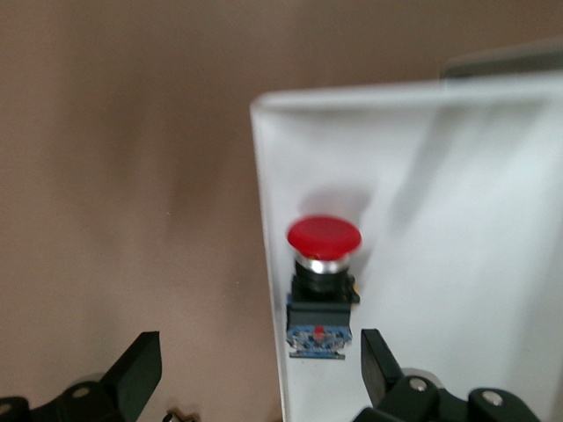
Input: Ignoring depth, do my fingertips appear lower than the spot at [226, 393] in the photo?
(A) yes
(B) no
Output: B
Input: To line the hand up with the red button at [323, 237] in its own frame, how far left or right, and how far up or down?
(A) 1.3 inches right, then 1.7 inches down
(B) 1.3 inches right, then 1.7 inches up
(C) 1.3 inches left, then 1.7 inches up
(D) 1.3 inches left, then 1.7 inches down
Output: B
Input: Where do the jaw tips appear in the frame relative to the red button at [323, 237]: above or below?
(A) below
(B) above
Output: A
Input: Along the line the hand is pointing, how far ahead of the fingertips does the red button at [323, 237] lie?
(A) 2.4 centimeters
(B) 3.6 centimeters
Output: A
